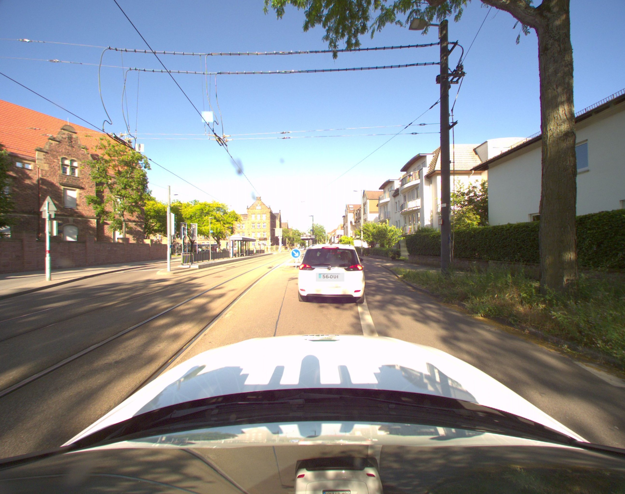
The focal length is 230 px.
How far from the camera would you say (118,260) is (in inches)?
946

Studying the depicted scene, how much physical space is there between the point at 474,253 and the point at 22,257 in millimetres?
26996

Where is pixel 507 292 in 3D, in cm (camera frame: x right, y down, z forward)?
(408, 100, 501)

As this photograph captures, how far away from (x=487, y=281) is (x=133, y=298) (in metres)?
10.3

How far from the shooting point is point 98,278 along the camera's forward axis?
12.9m

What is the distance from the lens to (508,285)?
5.38 meters

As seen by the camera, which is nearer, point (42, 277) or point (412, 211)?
point (42, 277)

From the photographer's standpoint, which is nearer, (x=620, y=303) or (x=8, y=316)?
(x=620, y=303)

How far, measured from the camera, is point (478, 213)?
58.2 ft

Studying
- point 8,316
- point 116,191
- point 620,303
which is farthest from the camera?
point 116,191

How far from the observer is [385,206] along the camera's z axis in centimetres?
3698

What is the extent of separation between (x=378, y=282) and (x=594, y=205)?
10.6 m

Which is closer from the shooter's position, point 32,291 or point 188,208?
point 32,291

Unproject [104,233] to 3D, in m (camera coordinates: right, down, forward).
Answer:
(-30.97, -1.70, 34.04)

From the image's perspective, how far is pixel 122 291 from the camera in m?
8.90

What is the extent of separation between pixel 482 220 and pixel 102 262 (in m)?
32.4

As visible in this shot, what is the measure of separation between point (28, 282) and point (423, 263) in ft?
71.8

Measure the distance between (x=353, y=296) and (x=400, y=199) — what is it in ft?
92.7

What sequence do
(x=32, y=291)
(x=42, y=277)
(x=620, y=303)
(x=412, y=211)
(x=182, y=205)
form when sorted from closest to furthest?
1. (x=620, y=303)
2. (x=32, y=291)
3. (x=42, y=277)
4. (x=412, y=211)
5. (x=182, y=205)

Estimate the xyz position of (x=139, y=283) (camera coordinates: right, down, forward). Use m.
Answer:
(-8.30, 1.73, 10.91)

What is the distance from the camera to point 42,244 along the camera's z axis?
16.4 meters

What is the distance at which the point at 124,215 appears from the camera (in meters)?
36.4

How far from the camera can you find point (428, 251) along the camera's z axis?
1588cm
